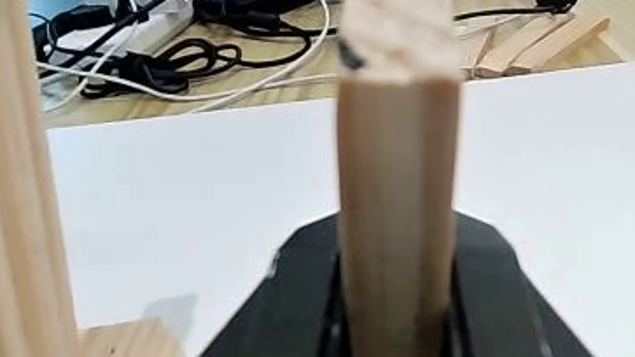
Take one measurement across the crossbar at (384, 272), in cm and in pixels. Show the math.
Real size ≈ 1.3 cm
Opposite edges: (342, 271), (450, 274)
Size in pixels = √((450 − 342)² + (274 − 271)²) = 108 px
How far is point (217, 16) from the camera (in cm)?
59.8
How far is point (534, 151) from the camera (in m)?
0.298
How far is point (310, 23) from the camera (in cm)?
58.3
